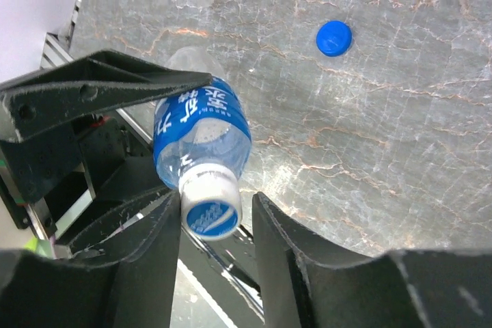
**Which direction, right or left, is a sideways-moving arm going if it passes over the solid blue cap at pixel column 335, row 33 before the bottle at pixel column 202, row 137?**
Left.

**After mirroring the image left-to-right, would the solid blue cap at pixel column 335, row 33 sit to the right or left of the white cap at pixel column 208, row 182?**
Left.

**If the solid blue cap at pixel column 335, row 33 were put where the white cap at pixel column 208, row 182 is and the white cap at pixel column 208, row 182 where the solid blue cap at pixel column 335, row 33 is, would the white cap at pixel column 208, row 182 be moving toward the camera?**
No.

